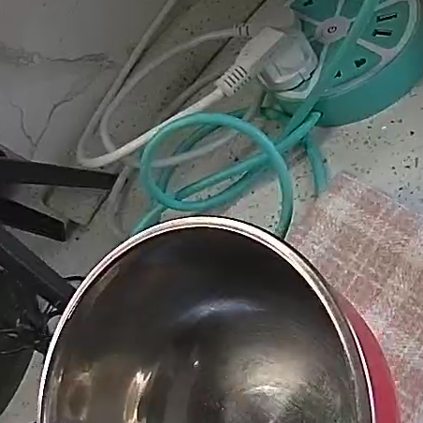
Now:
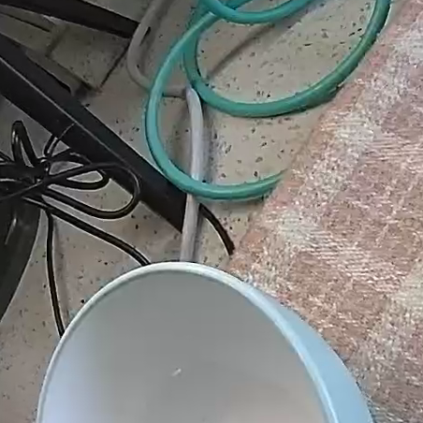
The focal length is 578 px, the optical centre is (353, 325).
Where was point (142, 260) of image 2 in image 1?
hidden
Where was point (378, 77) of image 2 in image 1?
hidden
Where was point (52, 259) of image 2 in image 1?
hidden
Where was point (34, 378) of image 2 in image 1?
out of view
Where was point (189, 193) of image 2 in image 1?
hidden
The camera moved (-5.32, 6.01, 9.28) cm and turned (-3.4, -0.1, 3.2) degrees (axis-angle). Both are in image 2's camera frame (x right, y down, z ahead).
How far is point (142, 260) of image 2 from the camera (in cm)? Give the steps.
Match in image 1: hidden, so can't triangulate
Estimated depth ≈ 27.0 cm
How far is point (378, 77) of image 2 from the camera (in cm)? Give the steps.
Match in image 1: hidden, so can't triangulate
Estimated depth ≈ 19.0 cm
